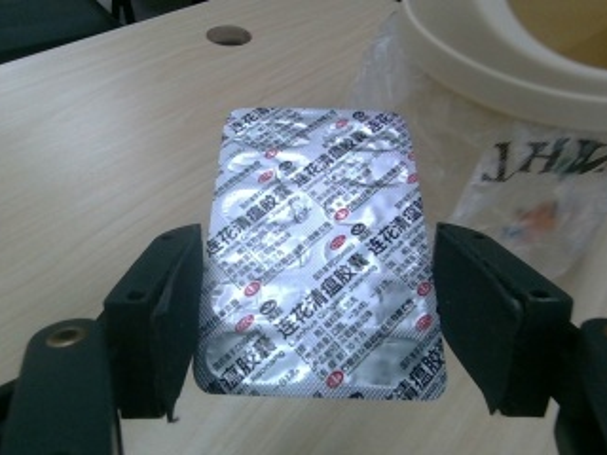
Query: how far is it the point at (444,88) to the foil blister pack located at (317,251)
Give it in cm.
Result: 12.6 centimetres.
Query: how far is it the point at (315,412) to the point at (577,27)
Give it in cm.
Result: 24.1 centimetres.
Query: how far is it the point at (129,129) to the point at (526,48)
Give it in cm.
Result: 27.5 centimetres.
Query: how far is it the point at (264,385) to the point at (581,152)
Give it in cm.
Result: 17.1 centimetres.
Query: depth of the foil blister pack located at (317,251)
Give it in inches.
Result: 3.9 inches.
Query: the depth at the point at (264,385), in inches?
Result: 3.4 inches.
